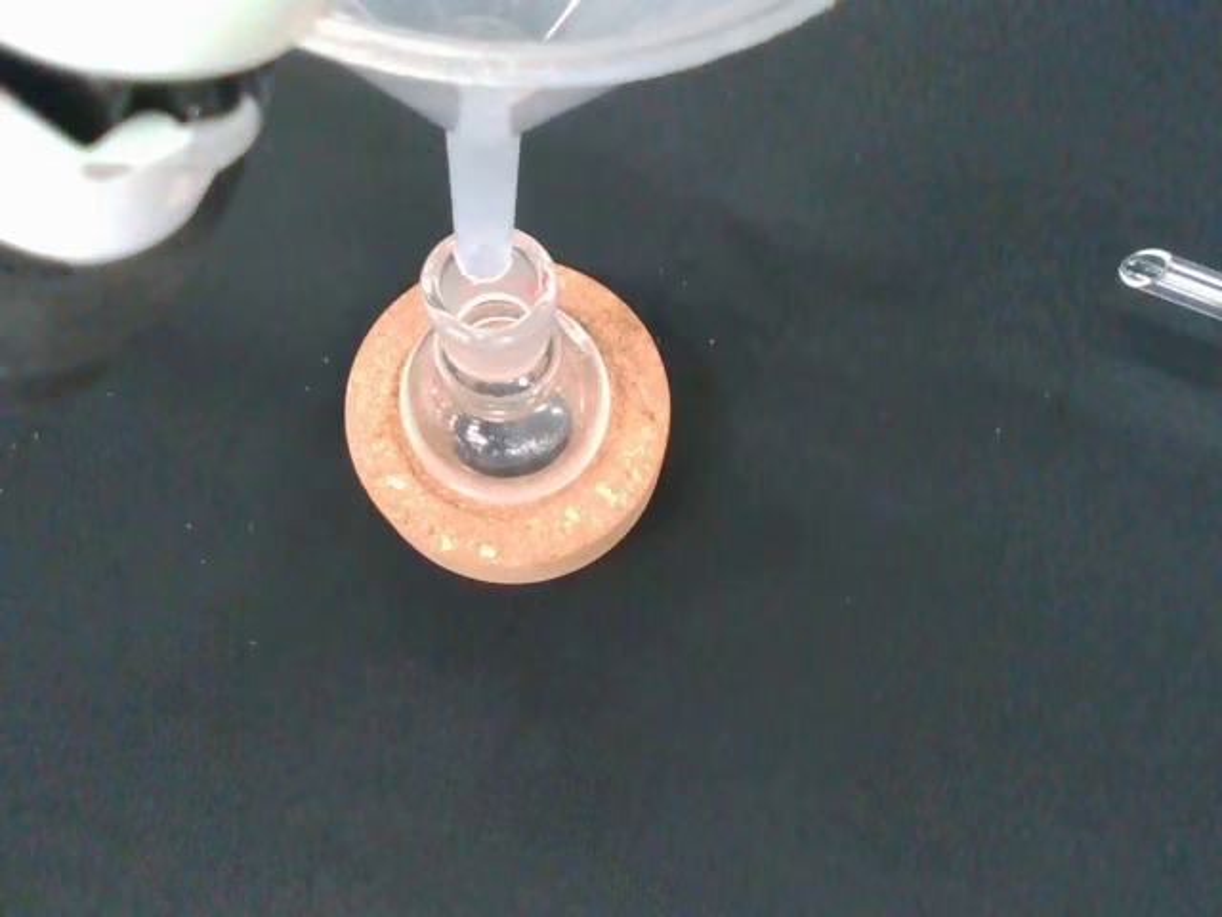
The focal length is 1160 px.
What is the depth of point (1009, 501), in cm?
30.6
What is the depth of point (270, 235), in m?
0.32
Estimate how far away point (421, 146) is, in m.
0.33
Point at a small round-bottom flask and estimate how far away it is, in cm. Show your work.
Position in the image: (506, 390)
Endpoints: (404, 375), (602, 363)
Apparent size = √((602 - 404)² + (375 - 363)²) = 198 px
True size ≈ 4.7 cm
Depth = focal length · true size / apparent size = 1160 · 4.7 / 198 = 27.5 cm
